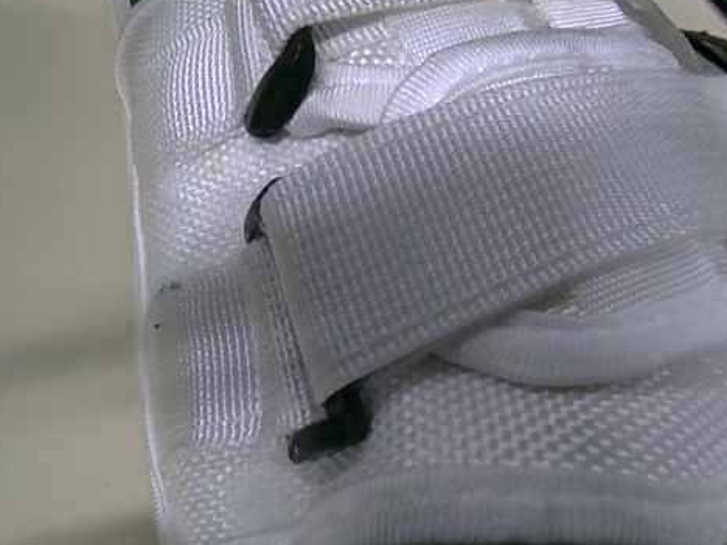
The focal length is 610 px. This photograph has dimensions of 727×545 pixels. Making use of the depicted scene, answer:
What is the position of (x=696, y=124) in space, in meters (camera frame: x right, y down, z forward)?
(0.040, -0.018, 0.071)

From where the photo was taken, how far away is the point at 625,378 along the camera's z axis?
0.065 m

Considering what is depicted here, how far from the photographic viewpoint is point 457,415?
0.064 meters

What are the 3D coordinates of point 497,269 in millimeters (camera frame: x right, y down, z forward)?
(14, 0, 62)

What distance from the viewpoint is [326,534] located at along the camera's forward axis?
6.6 cm

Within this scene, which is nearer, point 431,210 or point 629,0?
point 431,210

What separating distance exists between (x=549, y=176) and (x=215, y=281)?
0.133 feet

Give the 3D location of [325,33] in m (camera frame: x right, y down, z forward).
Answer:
(-0.005, -0.029, 0.077)

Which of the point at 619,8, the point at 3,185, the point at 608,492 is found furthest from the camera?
the point at 3,185

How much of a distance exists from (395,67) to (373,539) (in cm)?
5.4

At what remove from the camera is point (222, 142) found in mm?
81

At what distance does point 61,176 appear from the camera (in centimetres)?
11.6

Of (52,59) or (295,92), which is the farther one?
(52,59)

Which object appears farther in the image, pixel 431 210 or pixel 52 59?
pixel 52 59

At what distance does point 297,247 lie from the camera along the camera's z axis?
0.066m

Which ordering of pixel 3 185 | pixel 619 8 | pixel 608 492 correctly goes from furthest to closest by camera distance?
pixel 3 185 > pixel 619 8 > pixel 608 492

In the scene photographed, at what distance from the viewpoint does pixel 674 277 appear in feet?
0.215

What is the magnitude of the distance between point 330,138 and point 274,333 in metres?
0.024

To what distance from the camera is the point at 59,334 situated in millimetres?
102

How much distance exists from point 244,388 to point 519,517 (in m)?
0.033

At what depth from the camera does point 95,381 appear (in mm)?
99

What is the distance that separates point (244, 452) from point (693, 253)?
5.6 centimetres

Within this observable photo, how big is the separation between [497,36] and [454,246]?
0.095 feet
